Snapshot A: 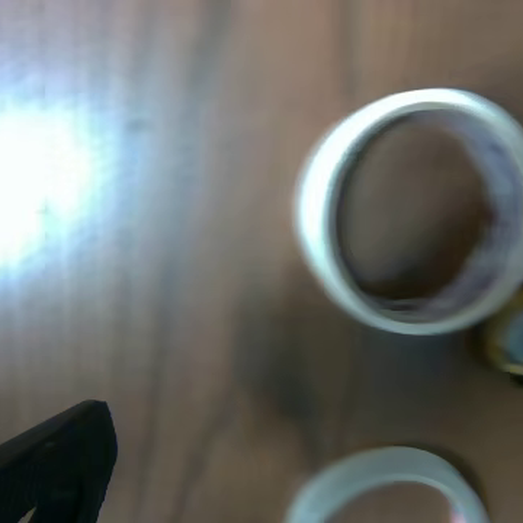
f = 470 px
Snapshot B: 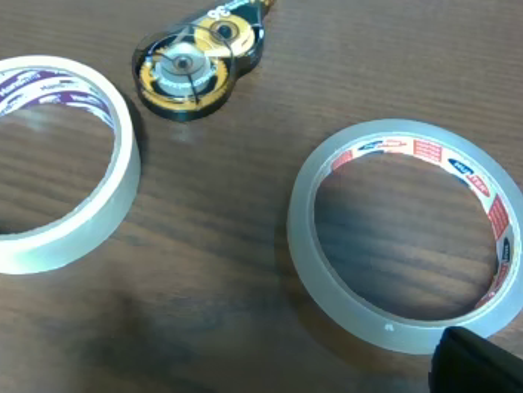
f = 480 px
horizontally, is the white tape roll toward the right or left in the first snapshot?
right

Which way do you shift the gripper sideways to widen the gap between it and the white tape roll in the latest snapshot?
right

